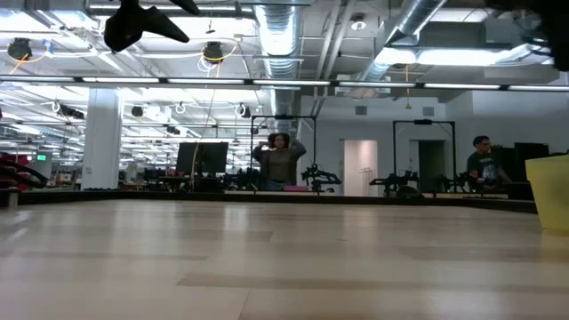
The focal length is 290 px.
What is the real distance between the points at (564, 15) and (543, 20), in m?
0.015
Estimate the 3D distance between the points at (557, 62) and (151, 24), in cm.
46.6
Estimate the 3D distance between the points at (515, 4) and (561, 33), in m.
0.094
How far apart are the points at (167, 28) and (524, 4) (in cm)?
41.5
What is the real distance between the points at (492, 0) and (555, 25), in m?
0.076
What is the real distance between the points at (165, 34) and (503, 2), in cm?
42.2
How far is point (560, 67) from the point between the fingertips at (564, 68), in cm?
0.6
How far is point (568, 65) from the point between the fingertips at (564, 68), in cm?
0.9
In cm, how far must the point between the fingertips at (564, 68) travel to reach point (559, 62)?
0.9
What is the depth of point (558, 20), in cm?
27.9
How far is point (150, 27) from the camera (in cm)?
38.6
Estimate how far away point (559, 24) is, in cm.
27.9
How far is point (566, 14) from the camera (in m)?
0.273
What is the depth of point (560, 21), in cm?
27.8
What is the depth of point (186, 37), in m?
0.406
